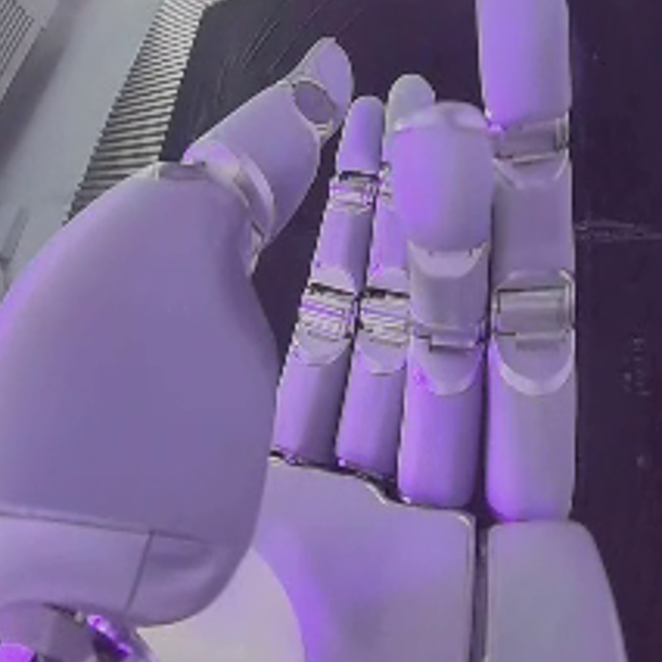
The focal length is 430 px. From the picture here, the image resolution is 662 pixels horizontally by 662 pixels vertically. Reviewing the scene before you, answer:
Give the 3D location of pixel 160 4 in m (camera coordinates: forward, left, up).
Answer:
(1.338, 0.655, 1.022)

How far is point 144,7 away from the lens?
1.375 m

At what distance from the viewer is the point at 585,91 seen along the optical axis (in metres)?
0.726

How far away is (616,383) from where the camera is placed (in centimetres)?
65.0

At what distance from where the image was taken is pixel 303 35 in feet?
3.250

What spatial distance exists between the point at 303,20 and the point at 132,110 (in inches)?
24.38

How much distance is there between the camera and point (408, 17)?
2.922 feet

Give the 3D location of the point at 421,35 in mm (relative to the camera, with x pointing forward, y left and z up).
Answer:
(867, -228, 533)

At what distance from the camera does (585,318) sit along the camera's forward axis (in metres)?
0.690

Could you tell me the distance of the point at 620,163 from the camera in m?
0.689

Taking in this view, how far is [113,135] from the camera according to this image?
1.180 m

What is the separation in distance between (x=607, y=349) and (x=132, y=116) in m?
1.358

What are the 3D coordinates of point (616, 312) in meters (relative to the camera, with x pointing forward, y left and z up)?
(0.673, -0.508, 0.004)

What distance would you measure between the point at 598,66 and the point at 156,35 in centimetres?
139.3

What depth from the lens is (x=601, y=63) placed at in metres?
0.719
